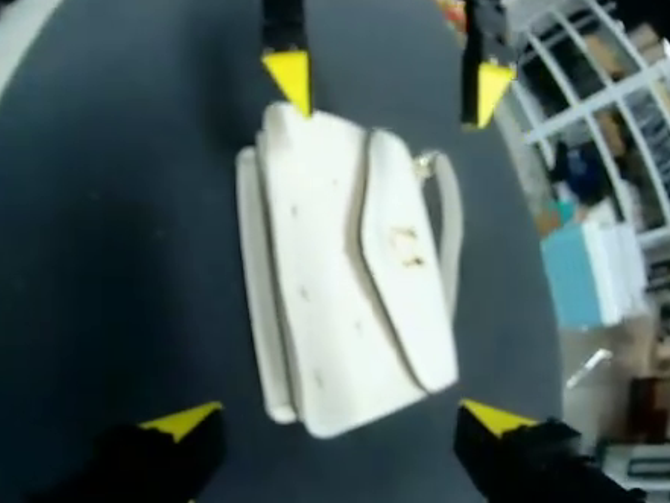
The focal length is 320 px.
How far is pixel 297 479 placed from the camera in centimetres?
18.4

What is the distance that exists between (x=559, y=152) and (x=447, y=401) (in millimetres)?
3119

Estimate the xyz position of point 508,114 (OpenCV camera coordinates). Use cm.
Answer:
(155.7, -129.6, 247.2)

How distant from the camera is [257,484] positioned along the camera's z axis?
0.560 ft

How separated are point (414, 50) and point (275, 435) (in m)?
0.53

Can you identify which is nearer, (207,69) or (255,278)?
(255,278)

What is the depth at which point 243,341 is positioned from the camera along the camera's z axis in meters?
0.20

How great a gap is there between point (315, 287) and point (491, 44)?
0.16 m

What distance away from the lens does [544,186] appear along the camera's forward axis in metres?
2.36

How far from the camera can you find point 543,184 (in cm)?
234.9

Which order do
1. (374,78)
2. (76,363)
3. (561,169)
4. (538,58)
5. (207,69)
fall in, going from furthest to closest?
(538,58), (561,169), (374,78), (207,69), (76,363)

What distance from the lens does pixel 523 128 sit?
2559mm

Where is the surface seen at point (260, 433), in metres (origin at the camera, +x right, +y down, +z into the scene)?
(-0.050, 0.118, 0.184)

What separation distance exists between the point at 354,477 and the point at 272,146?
242mm

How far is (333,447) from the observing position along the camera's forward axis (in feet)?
0.67

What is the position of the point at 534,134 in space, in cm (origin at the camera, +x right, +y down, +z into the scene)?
(183.0, -114.8, 247.1)

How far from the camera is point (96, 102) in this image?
7.45 inches

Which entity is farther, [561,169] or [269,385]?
[561,169]

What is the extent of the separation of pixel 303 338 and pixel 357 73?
31.4cm

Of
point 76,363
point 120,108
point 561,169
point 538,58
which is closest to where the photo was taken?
point 76,363

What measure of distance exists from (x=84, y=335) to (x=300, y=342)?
13.7 cm

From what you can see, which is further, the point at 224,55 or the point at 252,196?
the point at 224,55

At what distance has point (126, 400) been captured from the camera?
0.497 ft
